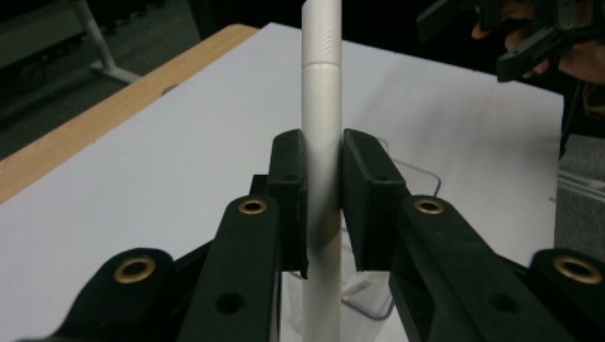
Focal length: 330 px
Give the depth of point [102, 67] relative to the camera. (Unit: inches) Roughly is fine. Around 69 in.
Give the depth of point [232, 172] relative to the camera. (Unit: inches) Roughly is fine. Around 14 in.
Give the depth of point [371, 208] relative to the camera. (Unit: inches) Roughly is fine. Around 3 in.
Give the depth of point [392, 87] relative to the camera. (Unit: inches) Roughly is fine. Around 19 in.
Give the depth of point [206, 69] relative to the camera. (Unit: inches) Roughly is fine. Around 21 in.
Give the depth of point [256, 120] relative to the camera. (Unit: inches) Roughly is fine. Around 17 in.
